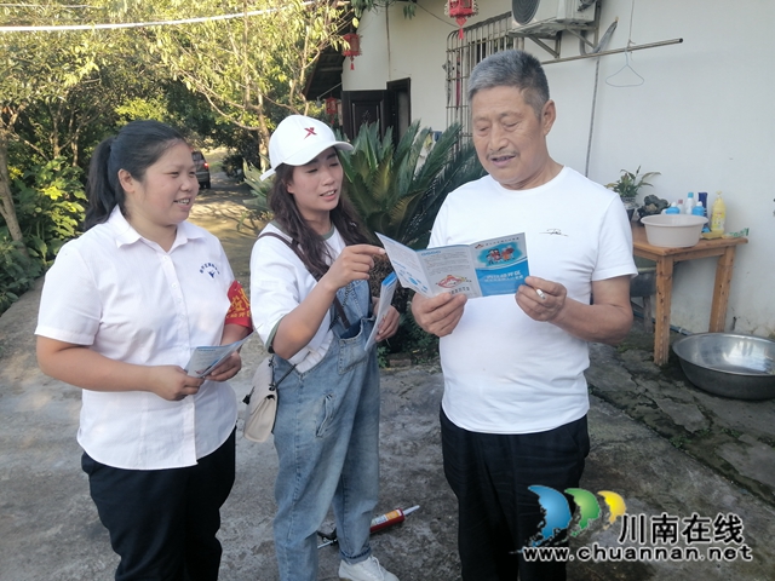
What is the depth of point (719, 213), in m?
3.851
